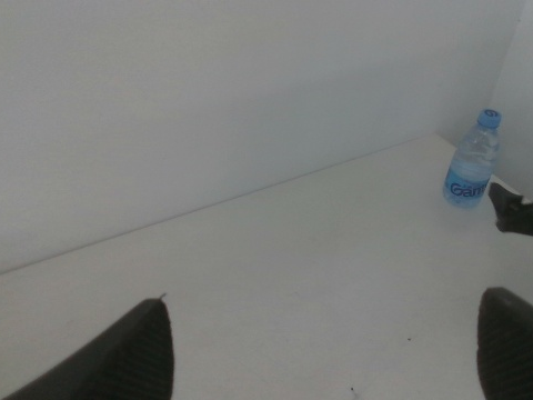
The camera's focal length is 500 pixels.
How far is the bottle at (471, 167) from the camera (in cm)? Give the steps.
Physical size ≈ 16.5 cm
Endpoints: (457, 206), (492, 110)
Apparent size = √((492 - 457)² + (206 - 110)²) = 102 px
Distance from the camera = focal length · physical size / apparent size = 500 · 16.5 / 102 = 80.9 cm
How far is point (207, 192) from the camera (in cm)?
77.5
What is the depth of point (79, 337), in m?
0.597
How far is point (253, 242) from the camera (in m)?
0.730
